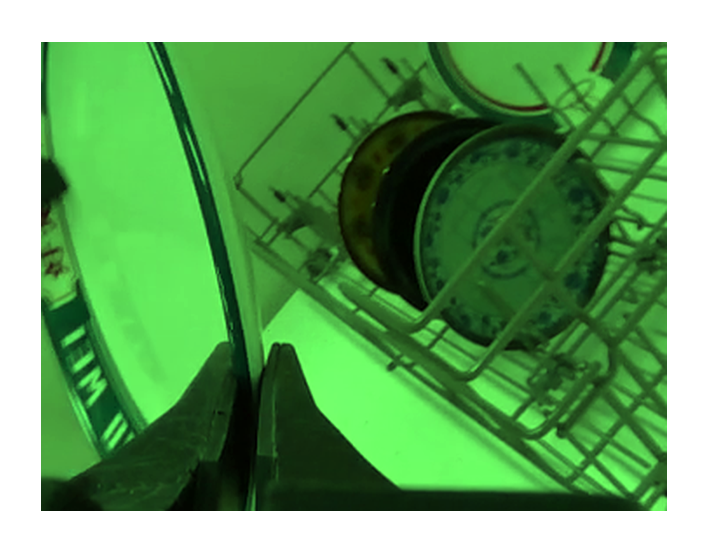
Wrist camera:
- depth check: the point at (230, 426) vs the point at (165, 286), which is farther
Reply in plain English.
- The point at (165, 286) is the farther one.
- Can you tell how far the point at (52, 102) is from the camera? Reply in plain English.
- About 234 millimeters from the camera.
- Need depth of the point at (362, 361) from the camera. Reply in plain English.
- The camera is 653 millimeters from the point at (362, 361).
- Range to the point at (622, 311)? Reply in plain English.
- 489 millimeters or so.
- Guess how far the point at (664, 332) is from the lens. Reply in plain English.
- It's about 467 millimeters away.
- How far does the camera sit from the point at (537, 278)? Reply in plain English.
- The camera is 486 millimeters from the point at (537, 278).
